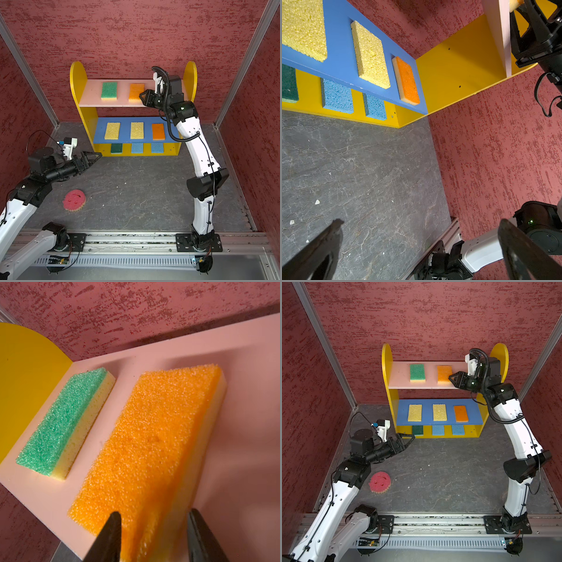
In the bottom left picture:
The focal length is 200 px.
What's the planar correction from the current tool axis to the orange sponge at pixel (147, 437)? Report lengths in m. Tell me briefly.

About 0.000 m to the left and 0.016 m up.

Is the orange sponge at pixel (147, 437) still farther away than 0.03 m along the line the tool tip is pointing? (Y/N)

Y.

